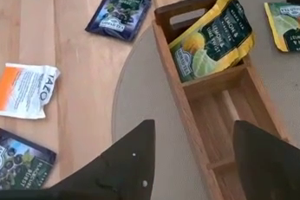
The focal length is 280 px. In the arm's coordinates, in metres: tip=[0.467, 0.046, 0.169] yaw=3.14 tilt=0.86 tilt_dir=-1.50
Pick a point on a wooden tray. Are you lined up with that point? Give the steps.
Wooden tray: pixel (221, 113)
Going straight down, the gripper lands at: (199, 192)
Error right in the picture ≈ 0.027 m
Error up in the picture ≈ 0.076 m
Picture right, in the arm's axes = (cos(yaw), sin(yaw)) = (cos(3.14), sin(3.14)) = (-1.000, 0.002)
Picture up, in the arm's axes = (-sin(yaw), cos(yaw)) = (-0.002, -1.000)
Move = error right * picture right + error up * picture up = 0.027 * (-1.000, 0.002) + 0.076 * (-0.002, -1.000) = (-0.027, -0.076) m
New position = tip + move = (0.467, 0.046) + (-0.027, -0.076) = (0.440, -0.030) m
Length of the move = sqrt((-0.027)^2 + (-0.076)^2) = 0.081 m
Lined up (within 0.02 m)? 0.081 >= 0.02, so no
